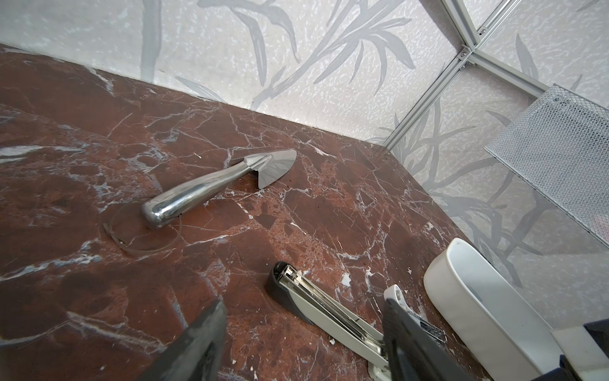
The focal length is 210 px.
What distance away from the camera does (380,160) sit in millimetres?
694

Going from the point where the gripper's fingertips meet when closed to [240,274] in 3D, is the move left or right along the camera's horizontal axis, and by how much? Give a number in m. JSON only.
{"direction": "left", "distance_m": 0.064}

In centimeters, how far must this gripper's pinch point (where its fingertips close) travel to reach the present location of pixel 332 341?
16.3

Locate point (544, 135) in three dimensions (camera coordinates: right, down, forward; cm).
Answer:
(61.8, -12.9, 54.6)

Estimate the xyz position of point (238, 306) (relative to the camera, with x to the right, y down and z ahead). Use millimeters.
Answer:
(-61, 102, 198)

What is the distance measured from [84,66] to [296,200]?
0.347 meters

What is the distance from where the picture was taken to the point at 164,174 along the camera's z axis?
25.0 cm

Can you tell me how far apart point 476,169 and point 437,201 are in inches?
5.87

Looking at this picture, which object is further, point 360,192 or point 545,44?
point 545,44

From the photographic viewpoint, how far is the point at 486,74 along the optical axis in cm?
66.9

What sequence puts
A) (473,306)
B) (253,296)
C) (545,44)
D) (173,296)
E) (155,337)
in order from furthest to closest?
(545,44), (473,306), (253,296), (173,296), (155,337)

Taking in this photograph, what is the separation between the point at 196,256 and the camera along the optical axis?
20.9cm

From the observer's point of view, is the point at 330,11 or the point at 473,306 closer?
the point at 473,306

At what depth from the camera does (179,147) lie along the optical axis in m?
0.288

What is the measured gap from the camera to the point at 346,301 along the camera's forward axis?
10.44 inches

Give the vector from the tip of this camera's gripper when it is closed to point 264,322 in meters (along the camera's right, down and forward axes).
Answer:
(-0.036, 0.066, 0.107)

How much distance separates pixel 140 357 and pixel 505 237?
0.864 meters

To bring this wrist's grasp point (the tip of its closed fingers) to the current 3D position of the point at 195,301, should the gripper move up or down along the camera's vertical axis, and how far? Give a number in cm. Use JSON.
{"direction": "down", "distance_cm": 3.9}

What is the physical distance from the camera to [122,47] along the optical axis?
0.335 metres

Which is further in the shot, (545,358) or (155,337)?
(545,358)

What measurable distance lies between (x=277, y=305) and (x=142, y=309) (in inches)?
4.49

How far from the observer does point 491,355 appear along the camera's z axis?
0.293 meters

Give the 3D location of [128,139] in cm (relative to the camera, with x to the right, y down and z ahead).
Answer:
(-21.0, -5.6, 25.7)

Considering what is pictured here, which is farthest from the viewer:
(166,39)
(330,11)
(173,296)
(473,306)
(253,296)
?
(330,11)

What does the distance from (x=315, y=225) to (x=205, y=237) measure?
0.522 ft

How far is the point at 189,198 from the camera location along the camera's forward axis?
216mm
